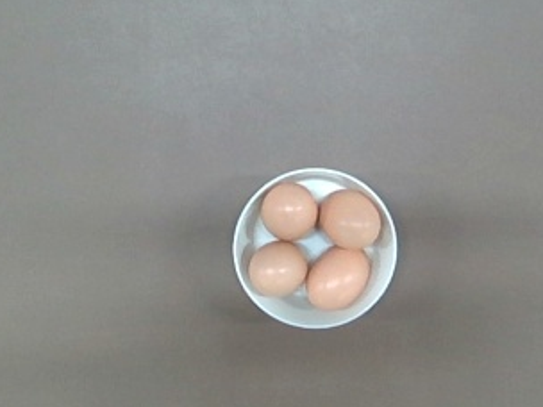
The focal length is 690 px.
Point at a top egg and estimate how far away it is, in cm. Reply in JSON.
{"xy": [286, 206], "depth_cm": 49.4}
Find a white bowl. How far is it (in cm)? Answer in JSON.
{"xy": [322, 181], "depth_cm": 53.0}
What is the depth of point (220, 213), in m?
0.548
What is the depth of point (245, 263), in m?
0.519
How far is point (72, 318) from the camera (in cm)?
56.0
